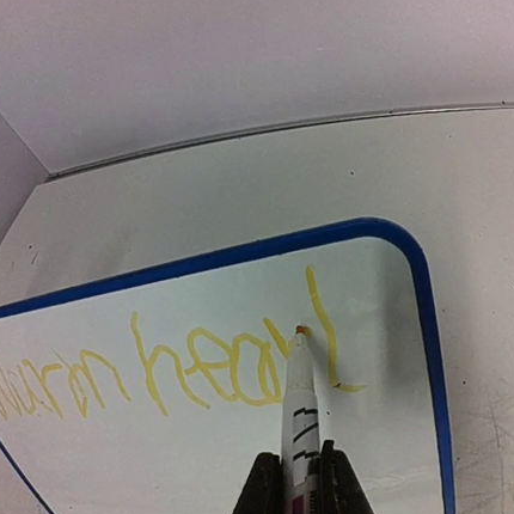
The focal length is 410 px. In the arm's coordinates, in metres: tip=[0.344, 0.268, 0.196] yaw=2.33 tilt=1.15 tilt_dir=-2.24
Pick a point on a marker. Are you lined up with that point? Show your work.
Marker: pixel (300, 435)
Going straight down, the gripper lands at: (370, 499)
Offset right in the picture ≈ 0.001 m
Offset up in the picture ≈ 0.006 m
Picture right, in the arm's axes = (cos(yaw), sin(yaw)) = (cos(2.33), sin(2.33)) = (-0.688, 0.725)
Picture up, in the arm's axes = (-sin(yaw), cos(yaw)) = (-0.725, -0.688)
Move = offset right * picture right + offset up * picture up = 0.001 * (-0.688, 0.725) + 0.006 * (-0.725, -0.688) = (-0.005, -0.003) m
New position = tip + move = (0.344, 0.268) + (-0.005, -0.003) = (0.339, 0.265) m
Distance to move = sqrt((-0.005)^2 + (-0.003)^2) = 0.006 m
Lined up (within 0.02 m)? 0.006 < 0.02, so yes
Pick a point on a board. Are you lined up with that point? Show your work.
Board: pixel (133, 386)
Going straight down, the gripper lands at: (370, 499)
Offset right in the picture ≈ -0.098 m
Offset up in the picture ≈ 0.046 m
Picture right, in the arm's axes = (cos(yaw), sin(yaw)) = (cos(2.33), sin(2.33)) = (-0.688, 0.725)
Picture up, in the arm's axes = (-sin(yaw), cos(yaw)) = (-0.725, -0.688)
Move = offset right * picture right + offset up * picture up = -0.098 * (-0.688, 0.725) + 0.046 * (-0.725, -0.688) = (0.034, -0.103) m
New position = tip + move = (0.344, 0.268) + (0.034, -0.103) = (0.378, 0.165) m
Distance to move = sqrt(0.034^2 + (-0.103)^2) = 0.108 m
Lined up (within 0.02 m)? 0.108 >= 0.02, so no
